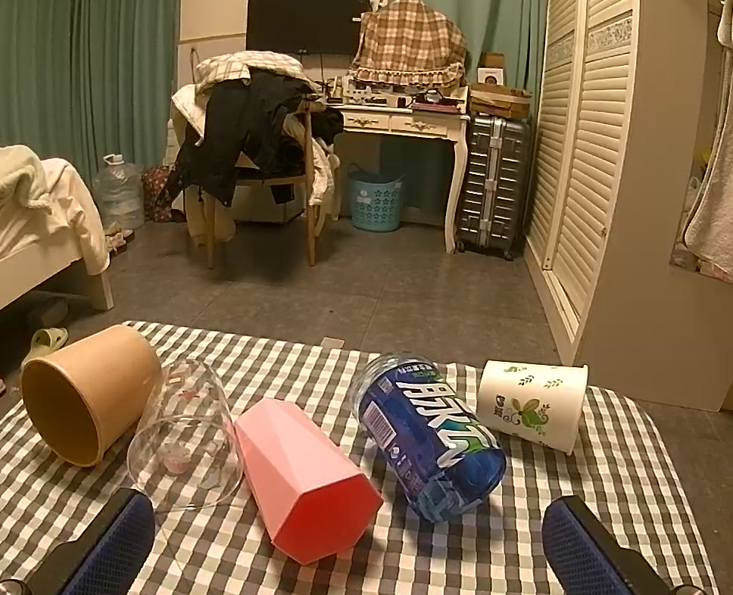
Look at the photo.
**Question:** Determine the distance from pixel (622, 26) to pixel (373, 312).
a. 1.360 meters b. 0.653 meters
**Answer:** a.

**Question:** Between the white leaf-print cup @ (533, 405) and the blue cup @ (431, 439), how far is it?
a. 0.176 meters b. 0.064 meters c. 0.038 meters d. 0.106 meters
**Answer:** d.

**Question:** I want to know how far the pink faceted cup @ (306, 481) is from the camera.
a. 0.392 meters b. 0.223 meters
**Answer:** b.

**Question:** Estimate how far from the lens the white leaf-print cup @ (533, 405) is.
a. 0.953 meters b. 0.553 meters c. 1.643 meters d. 0.321 meters
**Answer:** d.

**Question:** What's the distance between pixel (72, 161) and pixel (568, 292)?
a. 2.033 meters b. 3.455 meters
**Answer:** b.

**Question:** Do you think pixel (715, 272) or the blue cup @ (431, 439) is closer to the camera?
a. pixel (715, 272) b. the blue cup @ (431, 439)
**Answer:** b.

**Question:** What is the depth value of the brown paper cup @ (90, 394)?
a. 0.167 meters b. 0.259 meters
**Answer:** b.

**Question:** Of pixel (247, 116) and pixel (405, 102), which lies nearer to the camera?
a. pixel (405, 102) b. pixel (247, 116)
**Answer:** b.

